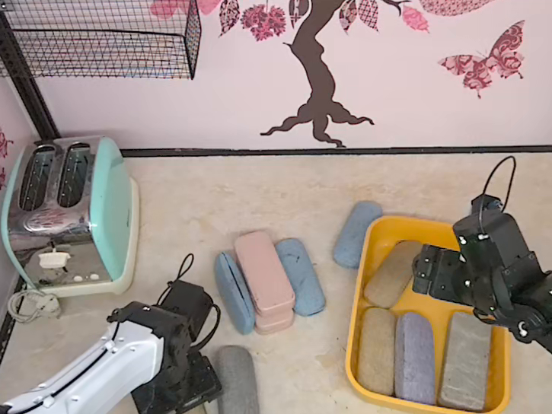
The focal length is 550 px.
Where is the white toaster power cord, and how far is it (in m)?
(25, 306), 0.990 m
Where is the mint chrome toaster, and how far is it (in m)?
(69, 207), 0.896 m
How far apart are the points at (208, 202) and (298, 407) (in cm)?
46.9
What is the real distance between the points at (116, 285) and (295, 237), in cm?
34.4
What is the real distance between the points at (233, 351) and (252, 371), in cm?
4.4
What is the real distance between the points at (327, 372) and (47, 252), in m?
0.501
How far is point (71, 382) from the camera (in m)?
0.505
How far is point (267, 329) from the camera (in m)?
0.946
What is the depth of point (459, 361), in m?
0.884
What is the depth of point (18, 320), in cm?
97.2
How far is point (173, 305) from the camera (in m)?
0.721
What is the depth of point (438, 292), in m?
0.719
